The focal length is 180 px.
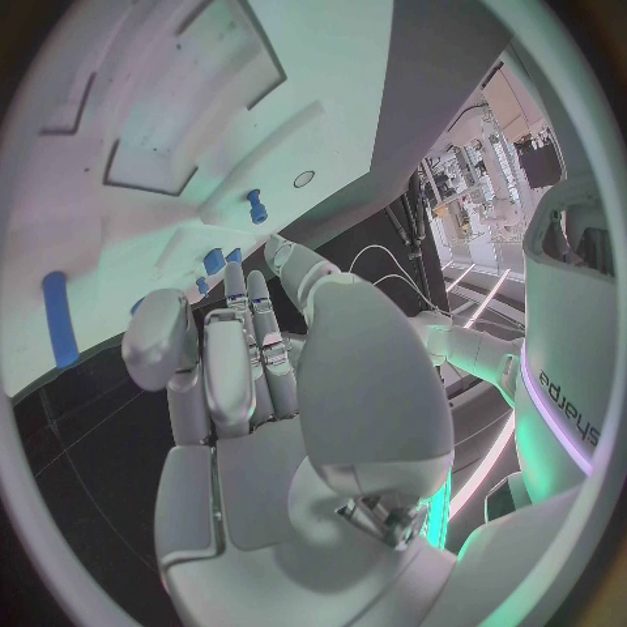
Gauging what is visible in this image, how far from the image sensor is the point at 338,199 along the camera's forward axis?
27.4cm

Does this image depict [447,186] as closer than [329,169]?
No

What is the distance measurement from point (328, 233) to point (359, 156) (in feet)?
1.171

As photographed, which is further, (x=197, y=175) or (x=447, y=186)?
(x=447, y=186)

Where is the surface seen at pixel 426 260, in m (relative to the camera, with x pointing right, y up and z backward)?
(0.902, 0.317, -1.122)

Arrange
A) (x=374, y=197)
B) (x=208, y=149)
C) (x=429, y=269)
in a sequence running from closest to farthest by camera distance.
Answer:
(x=208, y=149) < (x=374, y=197) < (x=429, y=269)

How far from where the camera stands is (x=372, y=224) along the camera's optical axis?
614 mm

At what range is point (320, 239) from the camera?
548 mm

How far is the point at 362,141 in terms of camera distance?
0.139 meters

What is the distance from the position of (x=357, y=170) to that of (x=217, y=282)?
29.7 centimetres

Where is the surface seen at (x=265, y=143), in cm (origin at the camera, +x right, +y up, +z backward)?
(-2.5, 8.4, -8.7)

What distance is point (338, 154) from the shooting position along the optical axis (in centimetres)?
14.5

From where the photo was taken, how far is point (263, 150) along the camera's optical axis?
0.092m

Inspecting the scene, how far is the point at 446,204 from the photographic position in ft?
7.587

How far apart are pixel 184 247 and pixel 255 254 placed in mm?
209

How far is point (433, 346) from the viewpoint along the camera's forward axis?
37.8 cm

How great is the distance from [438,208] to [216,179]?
11.971 feet
